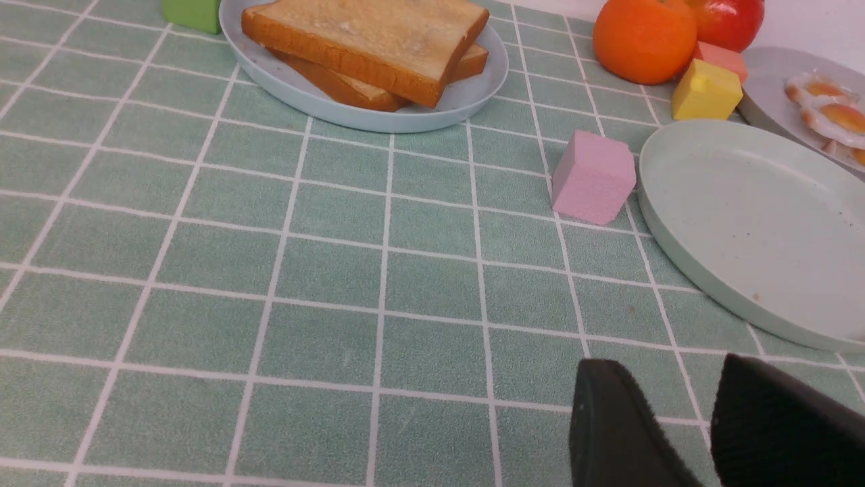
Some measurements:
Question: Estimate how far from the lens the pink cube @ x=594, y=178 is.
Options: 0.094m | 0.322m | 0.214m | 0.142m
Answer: 0.322m

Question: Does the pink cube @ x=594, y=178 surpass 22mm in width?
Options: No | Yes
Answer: Yes

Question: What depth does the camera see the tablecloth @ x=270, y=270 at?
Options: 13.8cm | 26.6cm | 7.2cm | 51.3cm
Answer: 26.6cm

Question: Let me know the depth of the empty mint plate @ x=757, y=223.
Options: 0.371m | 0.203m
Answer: 0.371m

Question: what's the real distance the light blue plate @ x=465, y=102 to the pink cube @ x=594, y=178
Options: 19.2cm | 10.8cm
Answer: 10.8cm

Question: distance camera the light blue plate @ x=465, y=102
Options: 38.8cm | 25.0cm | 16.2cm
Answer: 38.8cm

